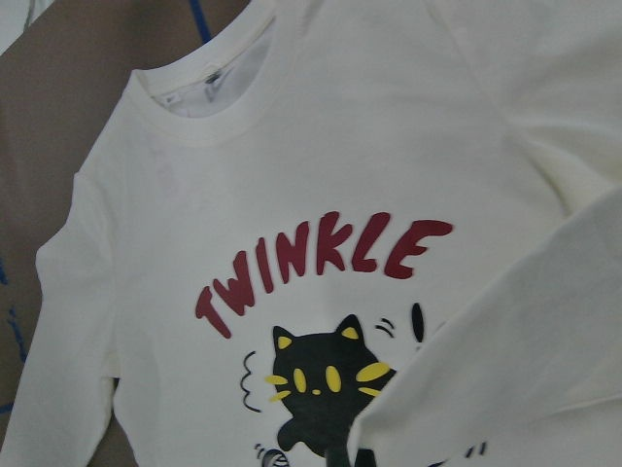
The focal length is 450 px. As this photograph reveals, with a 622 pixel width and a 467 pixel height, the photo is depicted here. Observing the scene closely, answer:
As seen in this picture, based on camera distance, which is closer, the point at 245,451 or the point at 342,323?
the point at 342,323

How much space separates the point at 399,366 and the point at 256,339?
0.126m

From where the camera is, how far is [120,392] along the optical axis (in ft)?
1.518

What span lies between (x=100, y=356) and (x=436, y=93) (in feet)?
1.377

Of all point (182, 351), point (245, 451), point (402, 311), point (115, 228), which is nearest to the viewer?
point (402, 311)

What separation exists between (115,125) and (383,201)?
294mm

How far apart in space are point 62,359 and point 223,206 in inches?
11.25

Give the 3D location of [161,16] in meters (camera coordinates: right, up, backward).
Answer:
(-0.141, 0.202, -0.421)

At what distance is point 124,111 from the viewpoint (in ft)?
1.467

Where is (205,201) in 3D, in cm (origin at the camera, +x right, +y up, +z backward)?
(-9.6, 2.7, -40.5)

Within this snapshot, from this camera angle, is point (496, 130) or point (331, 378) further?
point (331, 378)

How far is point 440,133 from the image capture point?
30.9 cm

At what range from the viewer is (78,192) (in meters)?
0.484

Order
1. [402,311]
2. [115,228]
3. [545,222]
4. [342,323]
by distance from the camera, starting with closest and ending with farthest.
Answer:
1. [545,222]
2. [402,311]
3. [342,323]
4. [115,228]

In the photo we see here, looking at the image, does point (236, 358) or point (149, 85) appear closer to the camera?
point (236, 358)

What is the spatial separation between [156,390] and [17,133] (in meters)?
0.350

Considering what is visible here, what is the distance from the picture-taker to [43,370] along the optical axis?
526mm

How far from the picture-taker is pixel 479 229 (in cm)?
29.9

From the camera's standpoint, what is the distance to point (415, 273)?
317 millimetres

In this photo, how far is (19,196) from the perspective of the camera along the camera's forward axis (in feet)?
1.755

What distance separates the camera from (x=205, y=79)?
39.9 cm

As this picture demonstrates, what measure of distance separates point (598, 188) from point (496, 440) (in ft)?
0.566

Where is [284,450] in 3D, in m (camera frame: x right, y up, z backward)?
(-0.023, -0.182, -0.375)
